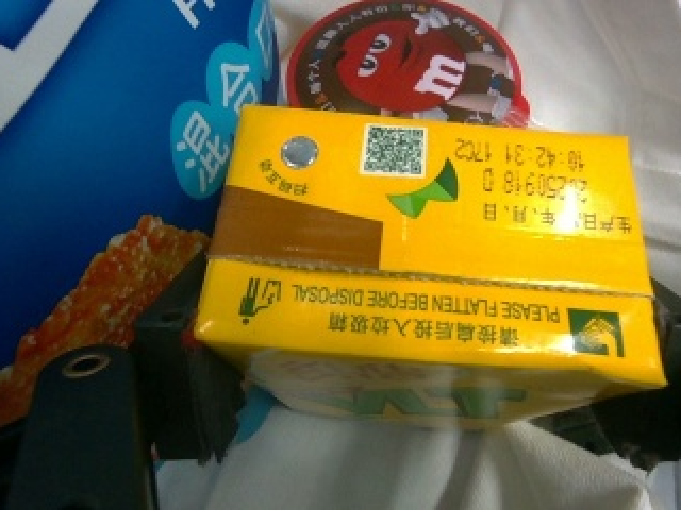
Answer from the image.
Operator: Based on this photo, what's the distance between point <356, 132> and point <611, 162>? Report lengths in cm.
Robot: 3.7 cm
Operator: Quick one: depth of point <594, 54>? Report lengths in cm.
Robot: 15.1 cm
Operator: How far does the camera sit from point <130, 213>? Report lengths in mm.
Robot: 72 mm
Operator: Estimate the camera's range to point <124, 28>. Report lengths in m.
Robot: 0.066 m
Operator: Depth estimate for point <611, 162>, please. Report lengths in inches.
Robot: 2.5 in
